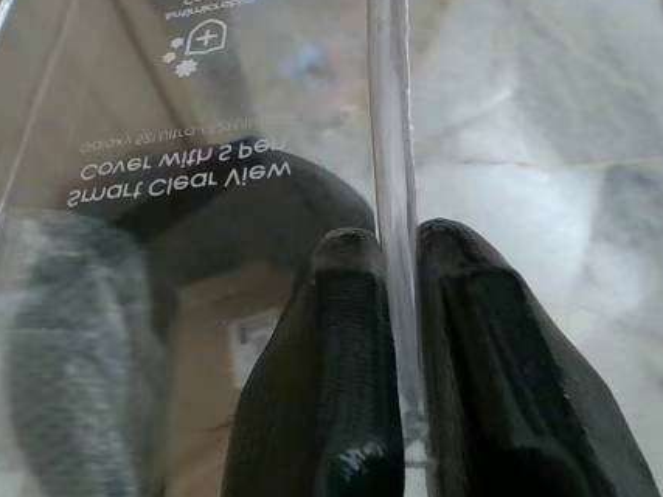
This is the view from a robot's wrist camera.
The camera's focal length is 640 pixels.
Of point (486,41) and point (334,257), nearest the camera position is point (334,257).
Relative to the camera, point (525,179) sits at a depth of 817 mm.
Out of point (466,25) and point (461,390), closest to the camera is point (461,390).
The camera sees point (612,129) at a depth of 833 mm.
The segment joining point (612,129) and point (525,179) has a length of 144 mm.
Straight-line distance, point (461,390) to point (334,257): 20 mm.
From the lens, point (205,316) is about 151 mm away.
